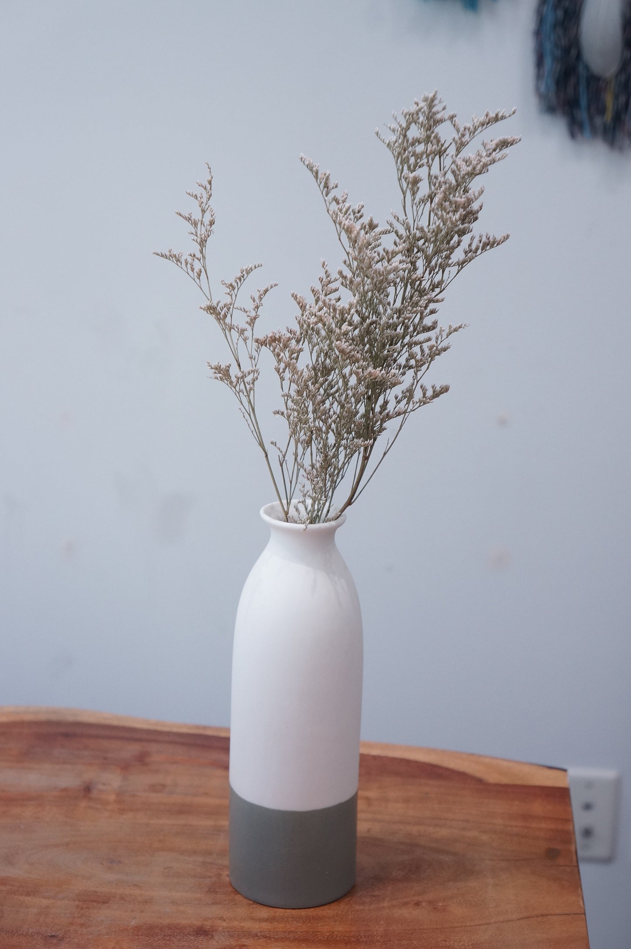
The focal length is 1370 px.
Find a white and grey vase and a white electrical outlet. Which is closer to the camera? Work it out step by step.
White and grey vase: at (295, 719), depth ≈ 99.2 cm
White electrical outlet: at (594, 810), depth ≈ 160.4 cm
Comparison: 99.2 < 160.4
Closer: white and grey vase
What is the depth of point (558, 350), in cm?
146.8
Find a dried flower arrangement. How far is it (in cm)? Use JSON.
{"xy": [358, 312], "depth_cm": 95.7}
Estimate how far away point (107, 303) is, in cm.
147.7
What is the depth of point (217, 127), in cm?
142.1
